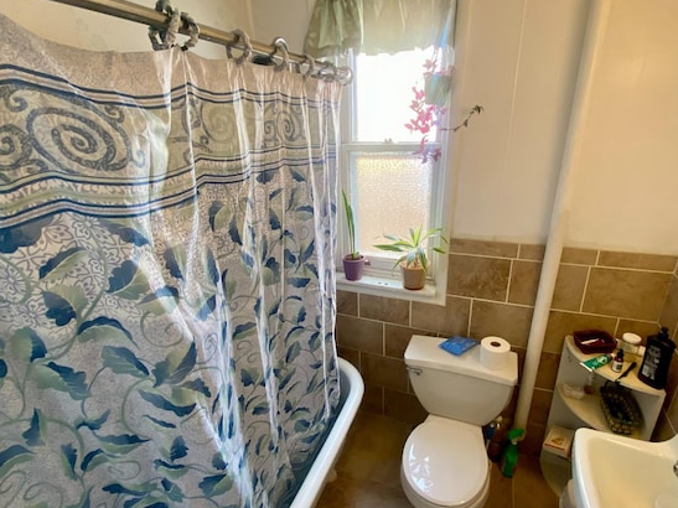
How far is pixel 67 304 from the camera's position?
0.61 meters

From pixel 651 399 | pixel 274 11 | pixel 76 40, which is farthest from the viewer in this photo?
pixel 274 11

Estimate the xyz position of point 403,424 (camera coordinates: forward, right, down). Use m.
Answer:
(1.94, 0.37, 0.97)

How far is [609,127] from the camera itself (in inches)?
46.8

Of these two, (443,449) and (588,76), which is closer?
(588,76)

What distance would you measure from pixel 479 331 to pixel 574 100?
0.99m

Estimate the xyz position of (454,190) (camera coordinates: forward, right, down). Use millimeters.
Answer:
(1465, 488, -268)

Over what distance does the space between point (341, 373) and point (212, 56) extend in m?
1.47

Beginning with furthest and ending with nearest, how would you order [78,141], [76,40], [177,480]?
[76,40]
[177,480]
[78,141]

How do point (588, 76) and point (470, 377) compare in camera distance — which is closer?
point (588, 76)

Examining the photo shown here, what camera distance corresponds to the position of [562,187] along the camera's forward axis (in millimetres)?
1258

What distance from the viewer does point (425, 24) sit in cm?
133

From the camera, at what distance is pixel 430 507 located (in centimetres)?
120

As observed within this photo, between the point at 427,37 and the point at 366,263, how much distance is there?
3.41ft

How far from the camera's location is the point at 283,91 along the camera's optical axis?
1057 millimetres

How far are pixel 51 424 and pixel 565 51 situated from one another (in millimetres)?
1730

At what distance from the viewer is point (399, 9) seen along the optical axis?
4.42 ft

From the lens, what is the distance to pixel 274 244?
109 centimetres

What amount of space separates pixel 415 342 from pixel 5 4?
5.60ft

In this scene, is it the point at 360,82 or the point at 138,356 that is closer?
the point at 138,356

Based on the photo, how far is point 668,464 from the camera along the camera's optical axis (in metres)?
0.90

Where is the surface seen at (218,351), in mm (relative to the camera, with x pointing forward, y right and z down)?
(810, -278, 227)

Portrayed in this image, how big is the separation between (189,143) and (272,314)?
599 millimetres
